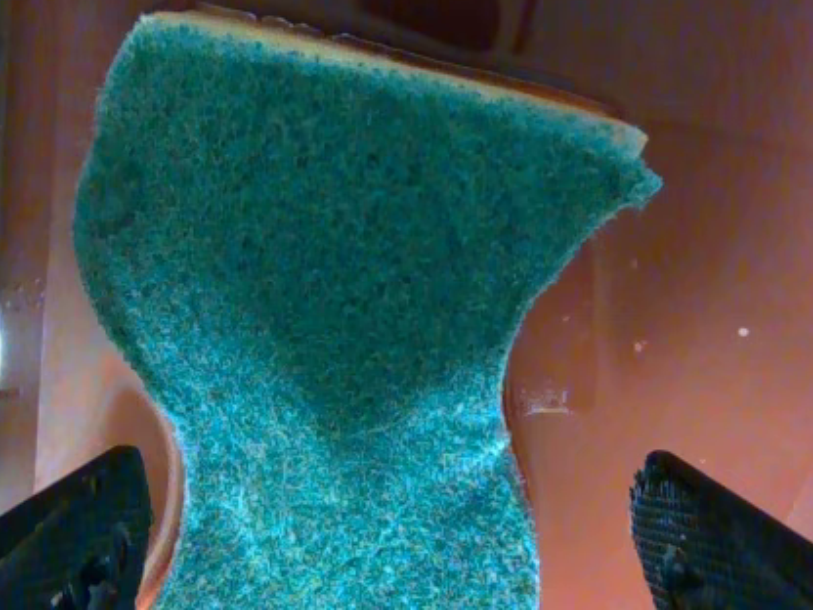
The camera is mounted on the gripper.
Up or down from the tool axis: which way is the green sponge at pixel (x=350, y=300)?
up

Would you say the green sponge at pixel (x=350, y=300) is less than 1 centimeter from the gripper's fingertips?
no

